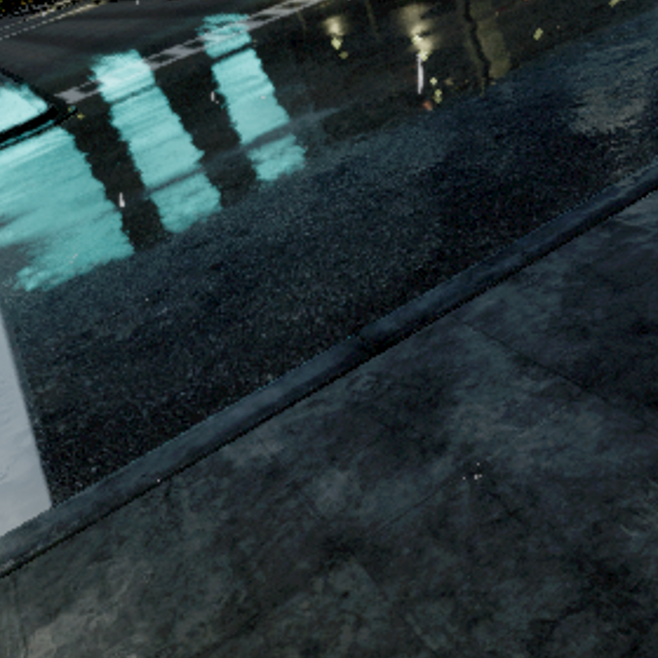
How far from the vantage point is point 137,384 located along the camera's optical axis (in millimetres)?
5866

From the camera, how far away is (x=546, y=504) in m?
3.01

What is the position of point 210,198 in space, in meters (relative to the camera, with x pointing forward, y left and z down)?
(9.31, 1.35, -1.52)

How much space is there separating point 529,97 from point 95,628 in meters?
7.27

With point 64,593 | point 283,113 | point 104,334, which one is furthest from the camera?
point 283,113

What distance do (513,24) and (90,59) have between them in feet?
66.4

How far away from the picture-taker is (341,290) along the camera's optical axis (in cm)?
601

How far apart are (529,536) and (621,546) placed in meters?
0.37

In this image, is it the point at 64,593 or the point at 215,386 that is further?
the point at 215,386

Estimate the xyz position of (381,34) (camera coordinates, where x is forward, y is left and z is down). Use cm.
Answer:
(1473, -110, -558)

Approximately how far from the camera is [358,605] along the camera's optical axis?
9.65ft

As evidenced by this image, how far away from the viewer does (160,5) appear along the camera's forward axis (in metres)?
40.6

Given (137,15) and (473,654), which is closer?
(473,654)

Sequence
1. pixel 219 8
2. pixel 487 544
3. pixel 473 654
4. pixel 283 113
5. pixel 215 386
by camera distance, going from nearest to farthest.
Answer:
pixel 473 654 → pixel 487 544 → pixel 215 386 → pixel 283 113 → pixel 219 8

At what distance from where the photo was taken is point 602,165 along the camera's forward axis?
630 centimetres

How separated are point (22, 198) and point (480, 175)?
836 centimetres

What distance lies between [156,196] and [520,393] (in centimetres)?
749

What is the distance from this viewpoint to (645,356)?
358cm

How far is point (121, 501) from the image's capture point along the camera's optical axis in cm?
411

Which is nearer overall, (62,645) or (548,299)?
(62,645)

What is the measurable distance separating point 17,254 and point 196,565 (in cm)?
750

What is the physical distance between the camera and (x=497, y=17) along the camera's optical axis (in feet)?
41.6

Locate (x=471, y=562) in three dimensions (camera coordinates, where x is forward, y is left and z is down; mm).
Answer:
(2901, -575, 938)
